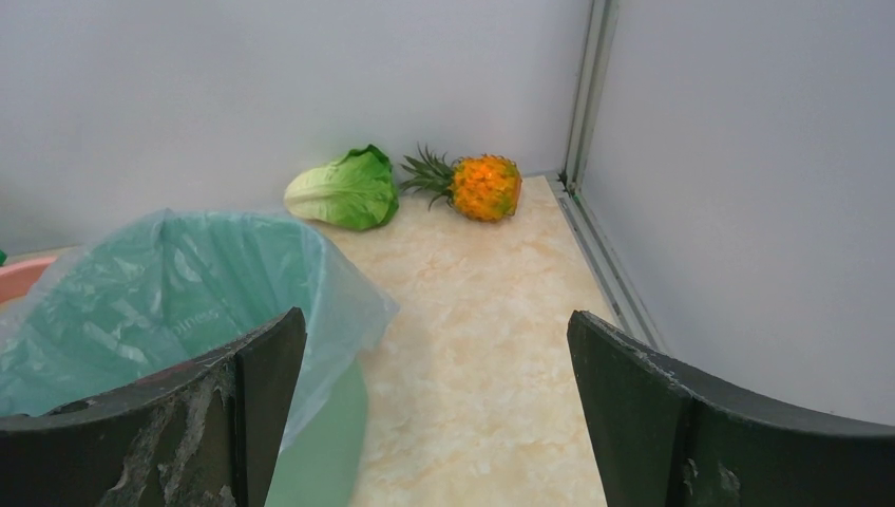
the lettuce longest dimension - 172 millimetres
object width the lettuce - 108 millimetres
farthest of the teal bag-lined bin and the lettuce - the lettuce
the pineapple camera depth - 672 millimetres
